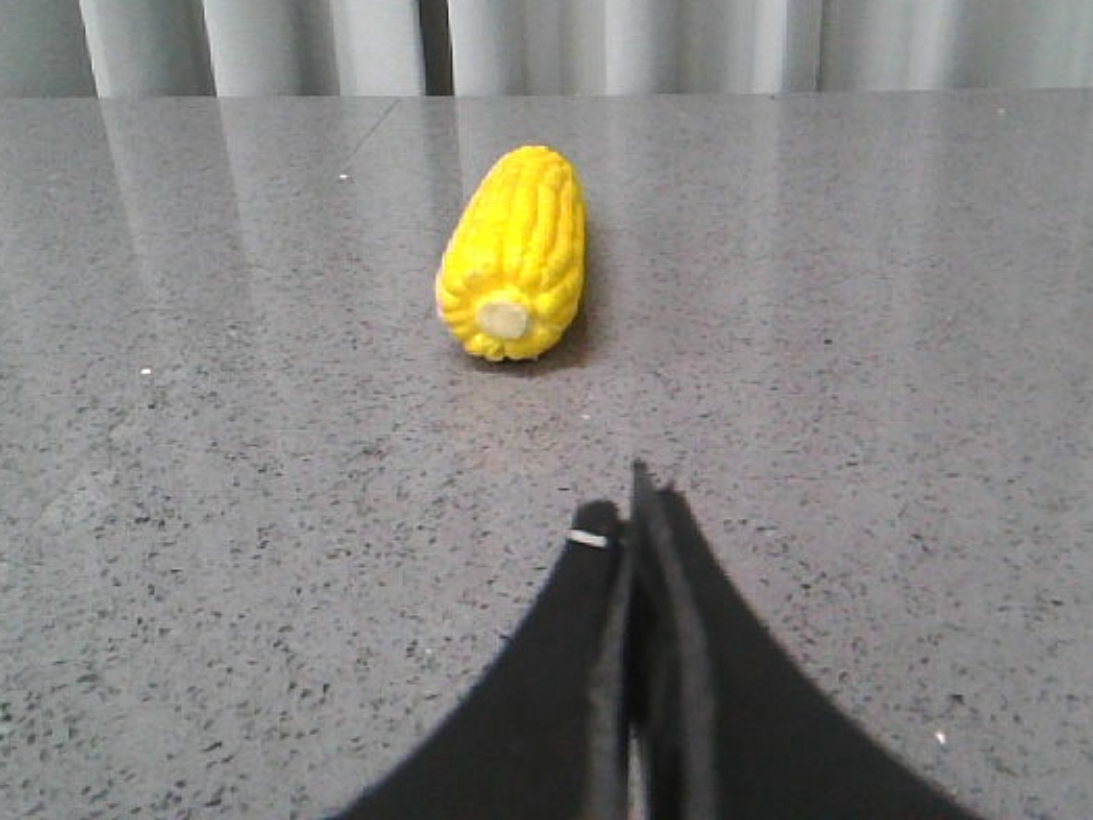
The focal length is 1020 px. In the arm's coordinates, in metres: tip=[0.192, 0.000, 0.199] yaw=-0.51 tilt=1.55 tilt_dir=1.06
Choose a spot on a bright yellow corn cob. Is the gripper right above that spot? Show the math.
Bright yellow corn cob: pixel (514, 255)
Going straight down, the gripper lands: below the image
Error right in the image ≈ -0.041 m
Error up in the image ≈ 0.231 m
Image right, in the arm's axes = (cos(yaw), sin(yaw)) = (cos(-0.51), sin(-0.51)) = (0.873, -0.488)
Image up, in the arm's axes = (-sin(yaw), cos(yaw)) = (0.488, 0.873)
Move = error right × image right + error up × image up = -0.041 × (0.873, -0.488) + 0.231 × (0.488, 0.873) = (0.077, 0.222) m
Goal = tip + move = (0.192, 0.000) + (0.077, 0.222) = (0.269, 0.222) m
Length of the move = √(0.077² + 0.222²) = 0.235 m
Lined up (within 0.02 m)? 0.235 ≥ 0.02, so no
